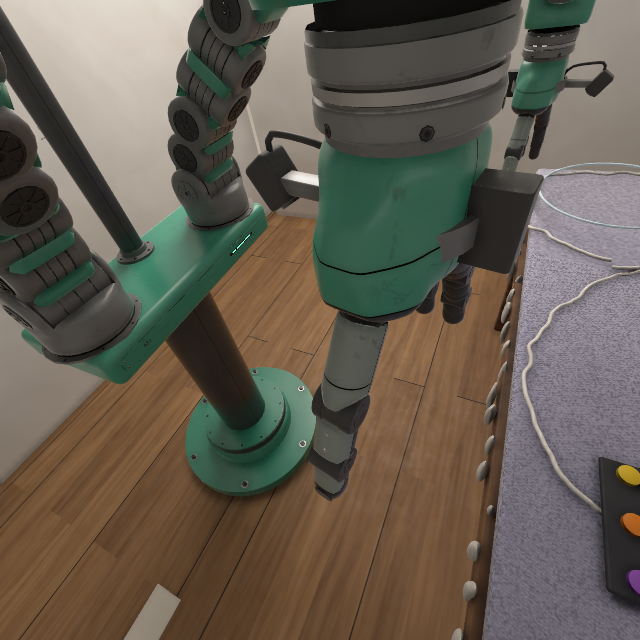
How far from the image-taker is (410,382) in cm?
145.8

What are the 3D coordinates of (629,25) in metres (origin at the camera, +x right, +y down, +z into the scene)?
(1.147, -1.092, 1.266)

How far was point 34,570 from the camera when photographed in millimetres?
1163

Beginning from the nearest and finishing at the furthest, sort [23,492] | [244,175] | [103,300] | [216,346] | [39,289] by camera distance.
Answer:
[39,289] < [103,300] < [216,346] < [23,492] < [244,175]

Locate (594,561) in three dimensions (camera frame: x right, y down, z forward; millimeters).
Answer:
(341, 300, 424)

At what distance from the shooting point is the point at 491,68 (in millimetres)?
87

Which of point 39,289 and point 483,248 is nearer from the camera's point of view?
point 483,248

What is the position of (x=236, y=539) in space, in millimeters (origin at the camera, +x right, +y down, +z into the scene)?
(-279, 733, 1141)

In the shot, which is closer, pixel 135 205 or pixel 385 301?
pixel 385 301

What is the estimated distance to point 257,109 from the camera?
6.935 ft

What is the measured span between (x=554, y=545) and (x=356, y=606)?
781 millimetres

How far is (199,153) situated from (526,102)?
1.982ft

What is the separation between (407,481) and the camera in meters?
1.189

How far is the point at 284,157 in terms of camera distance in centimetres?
16.7

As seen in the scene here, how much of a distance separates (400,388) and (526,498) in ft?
3.171

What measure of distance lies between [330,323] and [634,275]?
1208 millimetres

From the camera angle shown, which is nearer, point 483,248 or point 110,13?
point 483,248

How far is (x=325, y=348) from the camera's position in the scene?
5.429 ft

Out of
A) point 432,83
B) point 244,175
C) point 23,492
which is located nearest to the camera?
point 432,83

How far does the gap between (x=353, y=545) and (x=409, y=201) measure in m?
1.236

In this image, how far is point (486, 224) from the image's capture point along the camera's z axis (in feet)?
0.378

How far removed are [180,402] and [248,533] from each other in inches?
26.14

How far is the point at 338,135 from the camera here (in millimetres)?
101
